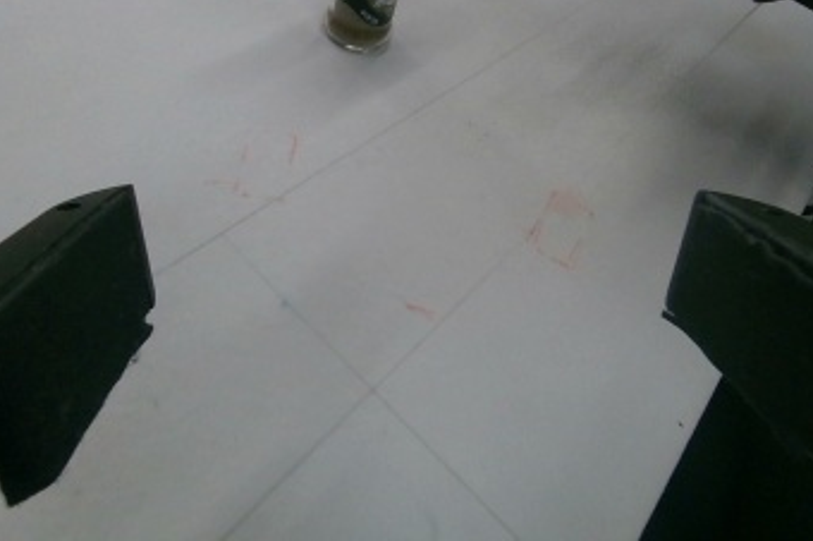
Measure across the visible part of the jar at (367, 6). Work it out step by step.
True size: about 3.3 cm
Edge pixels: (334, 0), (392, 12)
Size in the image = sqrt((392 - 334)^2 + (12 - 0)^2) = 59 px
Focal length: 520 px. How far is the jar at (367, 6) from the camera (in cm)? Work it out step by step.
Depth = focal length * true size / size in the image = 520 * 3.3 / 59 = 29.1 cm
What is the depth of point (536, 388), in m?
0.216
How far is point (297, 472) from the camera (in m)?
0.179
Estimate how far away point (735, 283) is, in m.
0.075
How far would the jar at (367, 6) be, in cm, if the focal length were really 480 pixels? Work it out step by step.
Depth = focal length * true size / size in the image = 480 * 3.3 / 59 = 26.8 cm
